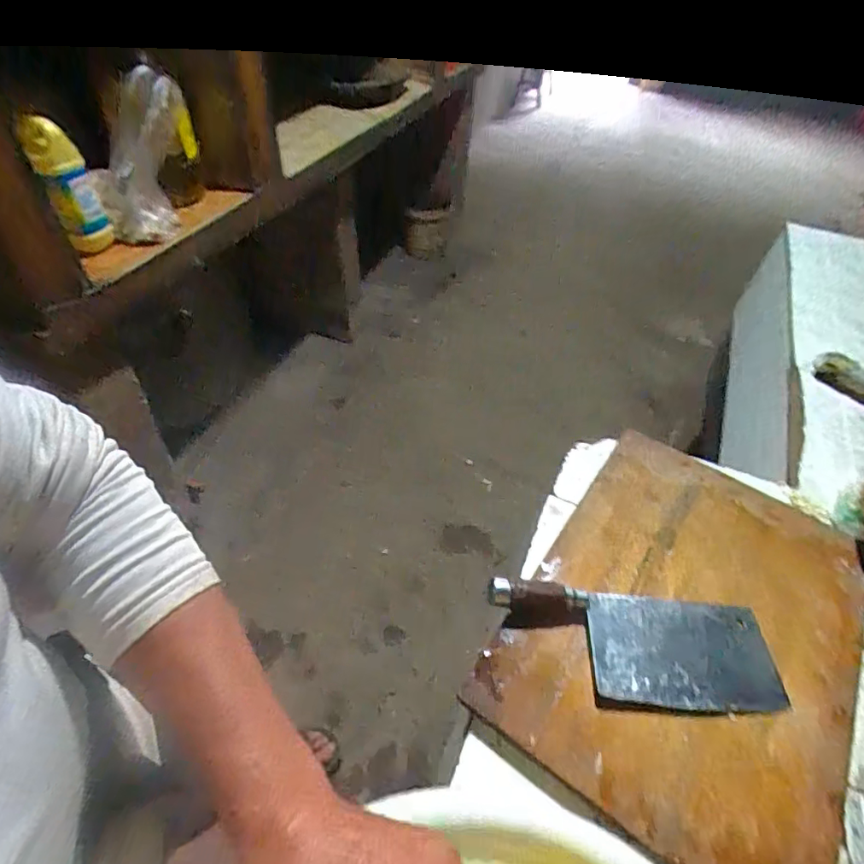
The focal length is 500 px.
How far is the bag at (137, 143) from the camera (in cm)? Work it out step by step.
Endpoints: (140, 64), (133, 245)
Physical size ≈ 40.3 cm
Size in the image = √((140 − 133)² + (245 − 64)²) = 181 px
Distance = focal length × physical size / size in the image = 500 × 40.3 / 181 = 111.3 cm
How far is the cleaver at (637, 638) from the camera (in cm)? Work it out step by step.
Endpoints: (489, 602), (765, 639)
Physical size ≈ 28.4 cm
Size in the image = √((765 − 489)² + (639 − 602)²) = 278 px
Distance = focal length × physical size / size in the image = 500 × 28.4 / 278 = 51.1 cm
